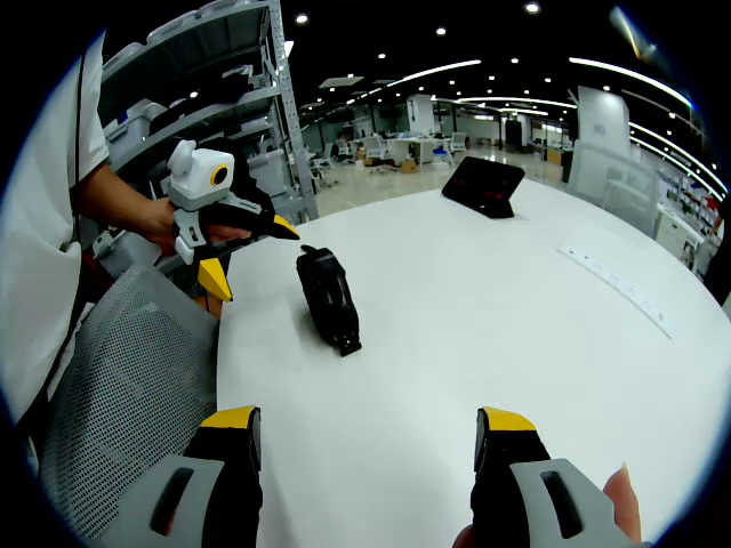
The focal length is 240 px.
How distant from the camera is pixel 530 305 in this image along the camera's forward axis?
24.7 cm

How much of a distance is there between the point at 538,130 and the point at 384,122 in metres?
4.09

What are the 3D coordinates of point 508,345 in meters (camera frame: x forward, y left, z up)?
(0.213, -0.142, -0.056)

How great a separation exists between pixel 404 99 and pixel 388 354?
22.754 feet

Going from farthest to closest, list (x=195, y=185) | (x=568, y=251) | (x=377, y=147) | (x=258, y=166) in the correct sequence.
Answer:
(x=377, y=147), (x=258, y=166), (x=568, y=251), (x=195, y=185)

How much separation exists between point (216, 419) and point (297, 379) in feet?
0.48

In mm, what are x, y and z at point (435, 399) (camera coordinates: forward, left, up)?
(187, -57, -93)

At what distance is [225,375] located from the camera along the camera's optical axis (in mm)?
240

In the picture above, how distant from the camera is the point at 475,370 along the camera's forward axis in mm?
200

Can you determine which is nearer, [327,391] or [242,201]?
[327,391]

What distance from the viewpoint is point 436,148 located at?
4.28 m

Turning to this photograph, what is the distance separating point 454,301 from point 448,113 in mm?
6725

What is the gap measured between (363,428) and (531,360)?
0.561 ft

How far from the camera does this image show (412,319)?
0.893 ft

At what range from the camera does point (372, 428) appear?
175mm

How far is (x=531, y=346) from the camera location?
0.20 m

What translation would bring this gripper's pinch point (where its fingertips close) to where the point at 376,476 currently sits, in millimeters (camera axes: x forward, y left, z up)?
(15, -1, -76)

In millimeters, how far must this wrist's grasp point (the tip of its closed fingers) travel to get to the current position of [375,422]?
72

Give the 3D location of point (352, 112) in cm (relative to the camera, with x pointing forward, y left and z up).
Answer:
(494.9, 42.8, 454.7)

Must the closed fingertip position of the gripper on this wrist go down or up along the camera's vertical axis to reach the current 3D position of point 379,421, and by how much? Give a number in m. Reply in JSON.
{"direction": "down", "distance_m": 0.047}

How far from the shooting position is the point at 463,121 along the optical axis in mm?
4788

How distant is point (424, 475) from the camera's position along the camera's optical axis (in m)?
0.14

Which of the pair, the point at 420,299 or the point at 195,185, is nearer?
the point at 195,185

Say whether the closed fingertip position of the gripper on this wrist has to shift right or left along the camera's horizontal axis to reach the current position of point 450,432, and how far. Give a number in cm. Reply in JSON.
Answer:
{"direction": "right", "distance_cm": 6.0}

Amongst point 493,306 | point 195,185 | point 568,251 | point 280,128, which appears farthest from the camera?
point 280,128

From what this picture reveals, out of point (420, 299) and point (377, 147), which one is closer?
point (420, 299)

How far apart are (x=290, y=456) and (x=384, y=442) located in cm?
7.9
